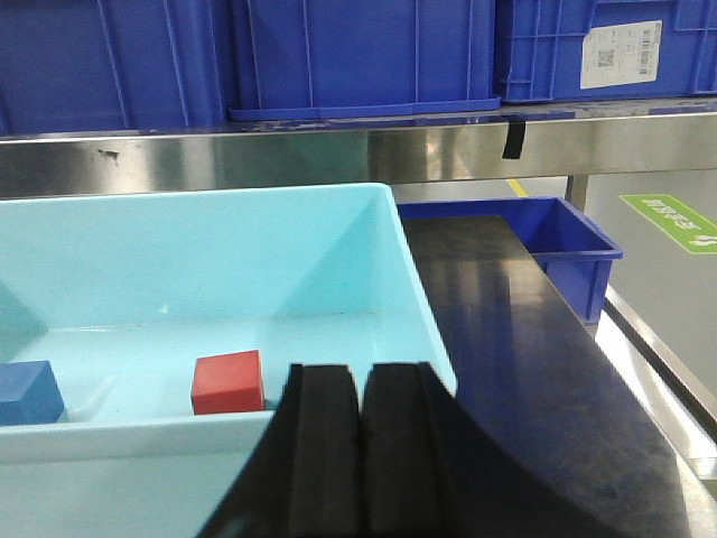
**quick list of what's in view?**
I can see a light teal bin, a red cube, a blue cube, blue crates, a metal rail, a green sign and dark gripper fingers.

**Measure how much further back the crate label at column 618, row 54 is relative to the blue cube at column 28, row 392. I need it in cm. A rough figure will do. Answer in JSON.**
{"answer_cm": 41}

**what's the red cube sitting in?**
The red cube is inside the light teal bin.

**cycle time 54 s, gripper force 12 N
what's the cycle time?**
54 s

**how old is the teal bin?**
I can't tell the bin's age from a photo.

